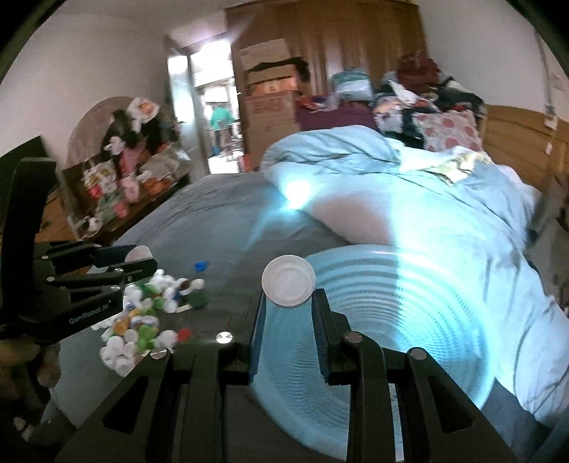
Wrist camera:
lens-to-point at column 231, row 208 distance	86.2 cm
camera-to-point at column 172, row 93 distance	175.7 cm
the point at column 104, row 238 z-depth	113.0 cm
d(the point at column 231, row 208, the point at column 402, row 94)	153.7 cm
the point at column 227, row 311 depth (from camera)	42.0 cm
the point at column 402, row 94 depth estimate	122.1 cm
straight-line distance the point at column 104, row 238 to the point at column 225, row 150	386.4 cm
